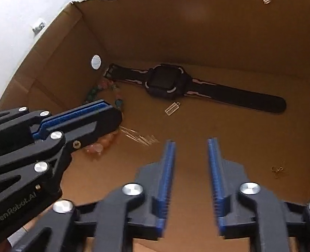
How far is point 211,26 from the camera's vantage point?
190 mm

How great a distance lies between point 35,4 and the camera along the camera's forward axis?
1.047m

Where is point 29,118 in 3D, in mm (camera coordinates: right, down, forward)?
(-89, -2, 141)

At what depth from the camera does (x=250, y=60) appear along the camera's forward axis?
0.205 m

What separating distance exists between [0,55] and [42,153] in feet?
4.056

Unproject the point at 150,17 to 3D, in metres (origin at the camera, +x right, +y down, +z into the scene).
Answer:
(-0.007, -0.111, 0.211)

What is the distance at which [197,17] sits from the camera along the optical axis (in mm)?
186

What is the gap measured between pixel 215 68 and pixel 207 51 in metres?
0.026

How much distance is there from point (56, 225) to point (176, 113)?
0.623ft

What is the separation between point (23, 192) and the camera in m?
0.085

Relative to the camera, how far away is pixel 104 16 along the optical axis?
0.779ft

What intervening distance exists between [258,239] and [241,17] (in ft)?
0.564

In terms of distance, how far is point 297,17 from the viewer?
13.5 cm

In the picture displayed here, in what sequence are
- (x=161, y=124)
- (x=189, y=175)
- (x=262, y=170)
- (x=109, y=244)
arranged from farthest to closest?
(x=161, y=124) > (x=189, y=175) > (x=262, y=170) > (x=109, y=244)

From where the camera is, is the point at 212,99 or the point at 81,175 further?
the point at 81,175

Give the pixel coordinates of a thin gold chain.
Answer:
(138, 137)

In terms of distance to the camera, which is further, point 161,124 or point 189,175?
point 161,124

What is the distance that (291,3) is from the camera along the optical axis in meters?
0.127
